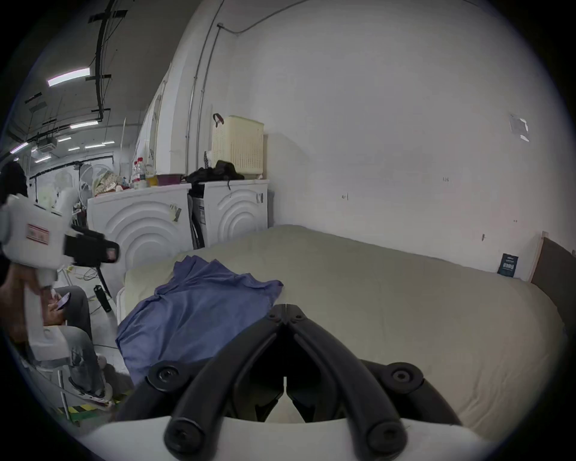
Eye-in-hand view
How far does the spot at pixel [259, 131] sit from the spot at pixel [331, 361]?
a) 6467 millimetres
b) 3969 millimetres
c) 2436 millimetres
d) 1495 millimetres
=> d
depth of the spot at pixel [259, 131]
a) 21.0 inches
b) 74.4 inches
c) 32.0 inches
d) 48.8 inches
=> d
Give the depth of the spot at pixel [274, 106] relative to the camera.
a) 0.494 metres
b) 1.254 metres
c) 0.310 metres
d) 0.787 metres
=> b
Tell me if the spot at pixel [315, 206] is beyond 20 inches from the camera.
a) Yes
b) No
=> a
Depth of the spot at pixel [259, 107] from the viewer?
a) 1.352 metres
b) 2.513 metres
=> a
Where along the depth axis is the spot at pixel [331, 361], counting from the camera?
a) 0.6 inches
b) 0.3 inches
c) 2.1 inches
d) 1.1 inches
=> c
